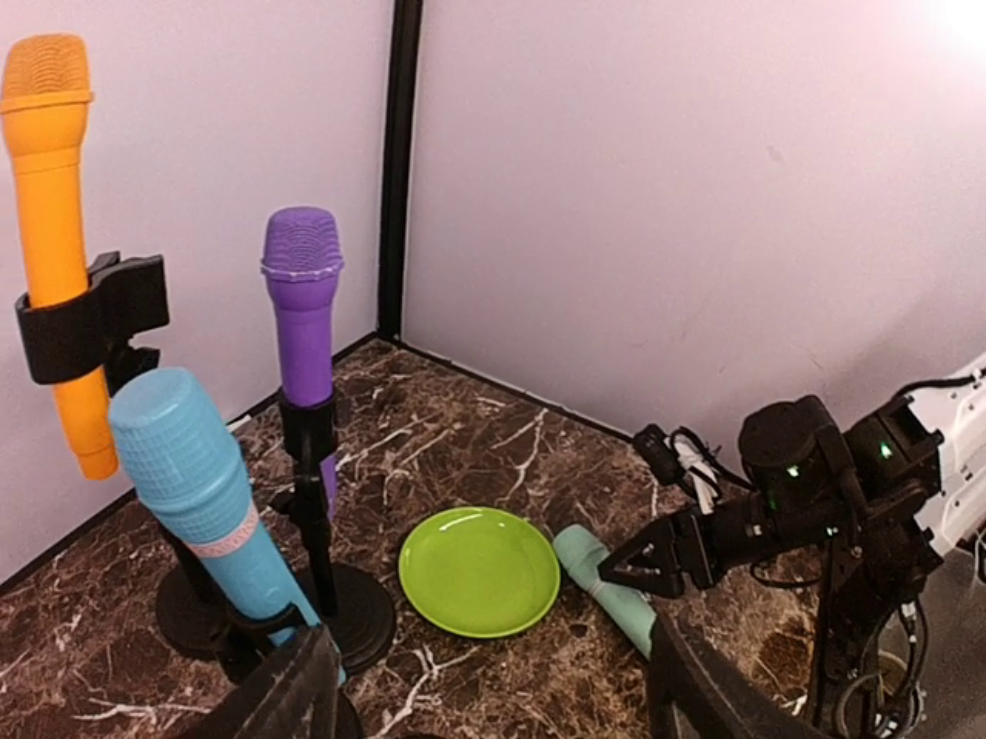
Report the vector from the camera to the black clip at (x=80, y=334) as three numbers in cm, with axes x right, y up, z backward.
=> (-19.3, 1.8, -20.6)
